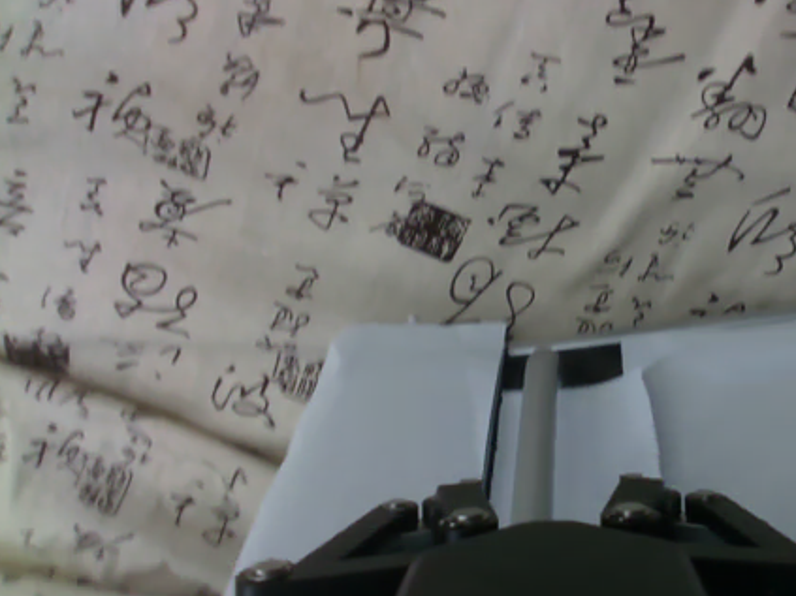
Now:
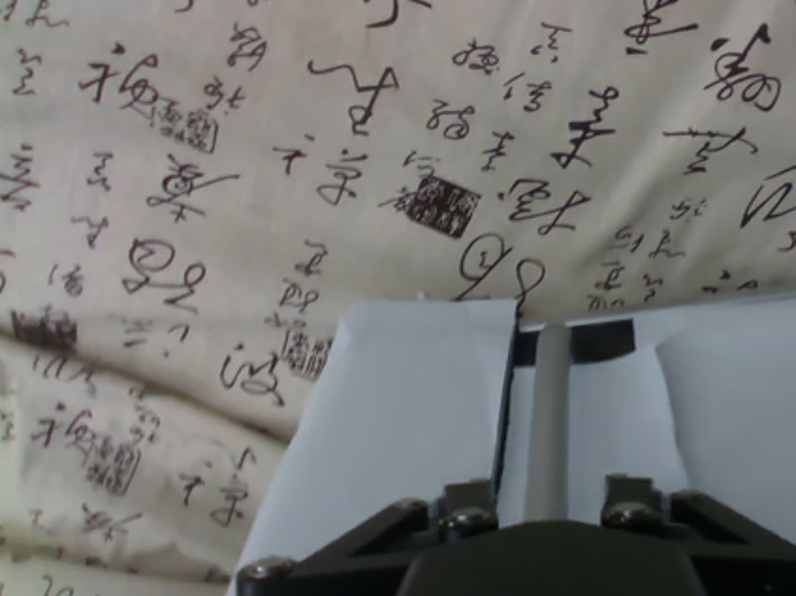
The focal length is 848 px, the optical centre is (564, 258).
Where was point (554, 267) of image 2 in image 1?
[543, 291]
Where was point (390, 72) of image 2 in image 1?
[381, 101]
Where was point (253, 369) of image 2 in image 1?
[244, 391]
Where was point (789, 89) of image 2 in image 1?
[775, 118]
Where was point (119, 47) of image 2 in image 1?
[113, 77]
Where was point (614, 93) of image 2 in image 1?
[603, 120]
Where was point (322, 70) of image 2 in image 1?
[314, 99]
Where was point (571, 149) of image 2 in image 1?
[560, 175]
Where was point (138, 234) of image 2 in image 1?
[130, 258]
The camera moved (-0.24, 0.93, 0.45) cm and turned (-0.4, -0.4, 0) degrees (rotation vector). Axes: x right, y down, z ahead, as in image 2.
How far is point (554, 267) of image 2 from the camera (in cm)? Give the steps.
In image 1: (543, 291)
Lens distortion: small
With the camera's turn undone = (543, 291) rotated by (0.4, 0.4, 0) degrees = (549, 285)
Disparity in y = 285 - 267 = 18 px
Pixels from centre = 285 - 258 = 27 px
Depth = (focal length · move down - pixels from centre · move ahead) / disparity = (848 · 0.93 - 27 · 0.45) / 18 = (788.64 - 12.15) / 18 = 776.49 / 18 = 43.1 cm
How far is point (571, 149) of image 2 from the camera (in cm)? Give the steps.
In image 1: (560, 175)
Lens distortion: small
With the camera's turn undone = (560, 175) rotated by (0.4, 0.4, 0) degrees = (566, 169)
Disparity in y = 169 - 149 = 20 px
Pixels from centre = 169 - 258 = -89 px
Depth = (focal length · move down - pixels from centre · move ahead) / disparity = (848 · 0.93 - (-89) · 0.45) / 20 = (788.64 - (-40.05)) / 20 = 828.69 / 20 = 41.4 cm
